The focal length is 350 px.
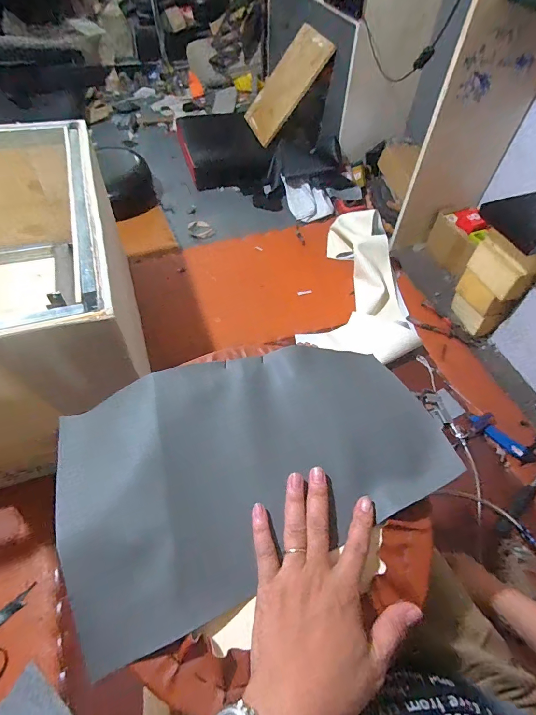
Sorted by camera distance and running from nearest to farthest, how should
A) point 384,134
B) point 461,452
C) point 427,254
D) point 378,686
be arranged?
point 378,686, point 461,452, point 427,254, point 384,134

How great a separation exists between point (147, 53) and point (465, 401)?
2.257 metres

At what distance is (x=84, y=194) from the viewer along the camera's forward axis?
0.655m

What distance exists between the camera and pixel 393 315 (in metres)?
1.011

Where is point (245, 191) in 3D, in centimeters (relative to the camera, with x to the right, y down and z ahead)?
(-9.0, -64.9, 138.0)

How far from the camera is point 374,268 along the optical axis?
41.96 inches

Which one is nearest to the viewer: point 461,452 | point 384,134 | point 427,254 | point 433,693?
point 433,693

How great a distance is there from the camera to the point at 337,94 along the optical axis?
1.263m

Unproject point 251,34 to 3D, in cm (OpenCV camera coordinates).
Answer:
(-8.2, -158.6, 173.4)

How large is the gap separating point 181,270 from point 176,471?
0.897m

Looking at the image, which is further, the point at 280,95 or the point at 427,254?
the point at 280,95

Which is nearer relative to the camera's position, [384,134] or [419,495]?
[419,495]

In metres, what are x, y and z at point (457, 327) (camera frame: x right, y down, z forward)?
(0.544, -0.087, 1.017)

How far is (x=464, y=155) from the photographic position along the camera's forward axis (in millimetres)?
978

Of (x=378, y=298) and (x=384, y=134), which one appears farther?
(x=384, y=134)

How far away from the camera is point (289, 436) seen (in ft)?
1.246

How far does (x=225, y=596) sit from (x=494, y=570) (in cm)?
60.7

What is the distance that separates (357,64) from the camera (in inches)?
44.73

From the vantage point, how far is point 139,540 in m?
0.306

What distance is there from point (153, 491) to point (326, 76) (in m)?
1.552

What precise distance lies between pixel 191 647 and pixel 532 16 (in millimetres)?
1197

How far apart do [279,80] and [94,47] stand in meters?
1.542

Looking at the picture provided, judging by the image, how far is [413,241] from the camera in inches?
45.44
